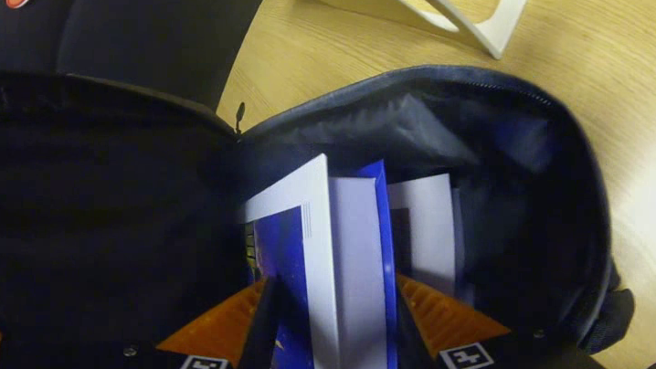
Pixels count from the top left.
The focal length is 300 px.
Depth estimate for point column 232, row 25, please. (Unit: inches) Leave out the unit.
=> 18.6
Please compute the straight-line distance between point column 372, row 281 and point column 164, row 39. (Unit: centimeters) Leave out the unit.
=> 54.9
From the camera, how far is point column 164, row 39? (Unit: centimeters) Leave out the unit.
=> 40.8
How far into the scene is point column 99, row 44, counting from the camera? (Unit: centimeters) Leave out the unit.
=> 32.9
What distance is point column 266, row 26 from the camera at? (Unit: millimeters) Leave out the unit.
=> 450
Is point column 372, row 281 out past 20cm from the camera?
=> no
